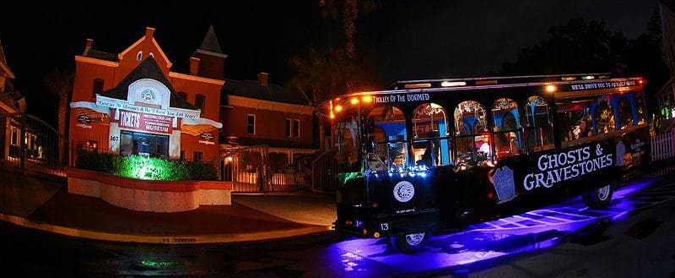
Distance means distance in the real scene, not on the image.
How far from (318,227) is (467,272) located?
5.60m

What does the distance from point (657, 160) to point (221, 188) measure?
12430mm

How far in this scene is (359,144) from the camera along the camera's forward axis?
325 inches

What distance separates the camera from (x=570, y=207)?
35.8 ft

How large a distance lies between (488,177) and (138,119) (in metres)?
12.6

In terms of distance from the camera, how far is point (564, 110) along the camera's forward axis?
9.54 m

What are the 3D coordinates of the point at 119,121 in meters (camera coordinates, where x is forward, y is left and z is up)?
(16.43, 7.47, 0.61)

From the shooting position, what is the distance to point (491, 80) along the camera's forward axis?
8.90 meters

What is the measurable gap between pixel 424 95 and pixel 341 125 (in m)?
1.63

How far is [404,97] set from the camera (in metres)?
8.36

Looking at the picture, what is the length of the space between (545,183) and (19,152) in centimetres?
1324

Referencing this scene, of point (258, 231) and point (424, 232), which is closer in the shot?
point (424, 232)

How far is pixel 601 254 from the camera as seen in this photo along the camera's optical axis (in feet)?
22.0

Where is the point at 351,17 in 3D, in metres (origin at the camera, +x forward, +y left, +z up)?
(26.87, -0.79, 6.87)

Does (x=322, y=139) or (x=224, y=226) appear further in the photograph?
(x=322, y=139)

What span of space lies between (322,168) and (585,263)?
42.6 ft

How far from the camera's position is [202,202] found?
1358cm

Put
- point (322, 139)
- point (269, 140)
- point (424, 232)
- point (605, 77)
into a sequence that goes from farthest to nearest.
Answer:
point (269, 140) → point (322, 139) → point (605, 77) → point (424, 232)

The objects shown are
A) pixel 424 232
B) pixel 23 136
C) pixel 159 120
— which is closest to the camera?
pixel 424 232

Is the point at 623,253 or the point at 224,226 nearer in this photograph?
the point at 623,253

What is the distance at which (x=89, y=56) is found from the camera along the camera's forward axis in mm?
24515

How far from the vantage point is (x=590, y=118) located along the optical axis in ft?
32.7

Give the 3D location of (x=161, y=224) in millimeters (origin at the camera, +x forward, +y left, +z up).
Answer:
(10931, 4017, -1947)
